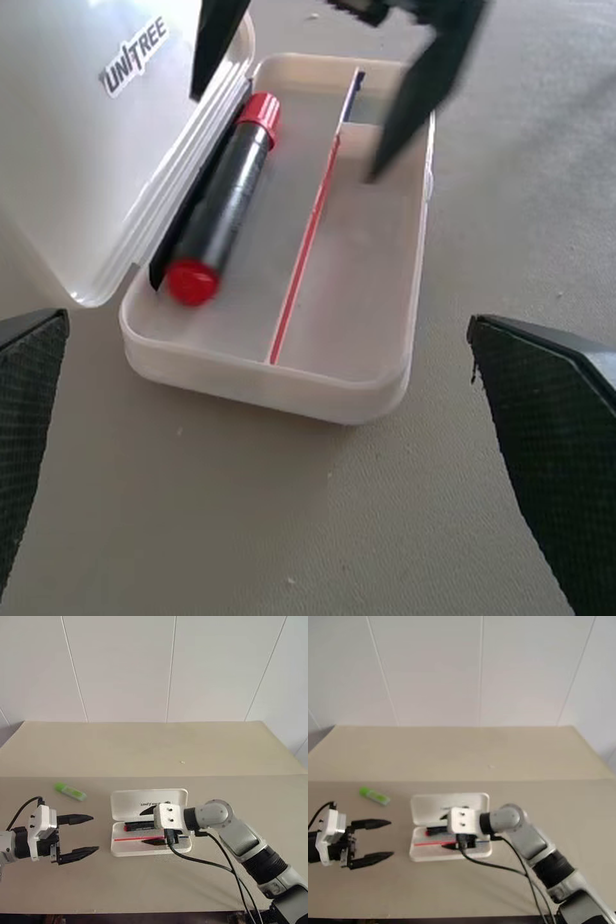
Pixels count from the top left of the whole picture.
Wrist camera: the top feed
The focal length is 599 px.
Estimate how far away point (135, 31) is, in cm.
21.7
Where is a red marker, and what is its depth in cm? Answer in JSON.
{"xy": [220, 199], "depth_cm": 21.9}
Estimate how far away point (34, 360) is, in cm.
8.7
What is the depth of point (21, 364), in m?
0.082
